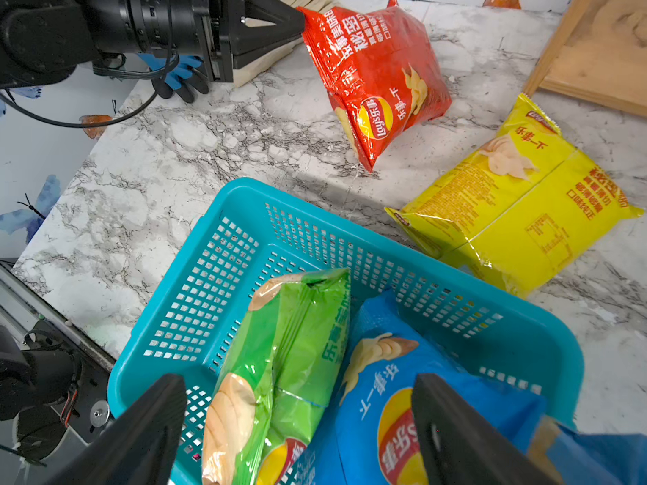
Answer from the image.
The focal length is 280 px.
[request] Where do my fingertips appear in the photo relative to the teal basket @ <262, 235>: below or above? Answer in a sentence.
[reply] The fingertips appear below the teal basket @ <262, 235> in the photo.
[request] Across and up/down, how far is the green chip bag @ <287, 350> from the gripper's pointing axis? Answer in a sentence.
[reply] The alignment correction needed for the green chip bag @ <287, 350> in the tool frame is 3 mm to the left and 49 mm down.
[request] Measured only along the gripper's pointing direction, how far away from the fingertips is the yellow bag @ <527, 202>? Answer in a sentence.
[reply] Only counting the approach direction, the yellow bag @ <527, 202> is forward of the fingertip plane by 205 mm.
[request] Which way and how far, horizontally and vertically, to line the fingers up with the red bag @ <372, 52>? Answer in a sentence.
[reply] Pointing the fingers straight at the red bag @ <372, 52> calls for a shift of 72 mm to the right and 109 mm up.
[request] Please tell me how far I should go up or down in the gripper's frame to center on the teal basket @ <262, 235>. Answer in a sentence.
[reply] The TCP, moving up or down in the gripper's own frame to center on the teal basket @ <262, 235>, needs to go 92 mm down.
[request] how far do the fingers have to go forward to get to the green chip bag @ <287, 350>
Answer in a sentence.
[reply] The forward distance from the fingertips along the gripper's axis to the green chip bag @ <287, 350> is 61 mm.
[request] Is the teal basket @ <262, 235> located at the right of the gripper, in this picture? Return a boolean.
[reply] False
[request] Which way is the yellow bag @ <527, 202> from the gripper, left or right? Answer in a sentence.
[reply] Horizontally, the yellow bag @ <527, 202> is offset from the gripper to the right.
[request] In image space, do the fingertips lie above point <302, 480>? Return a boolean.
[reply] True.
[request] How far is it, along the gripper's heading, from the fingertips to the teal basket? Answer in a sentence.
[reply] Ignoring sideways offset, the teal basket is ahead of the fingertips along the approach axis by 285 mm.
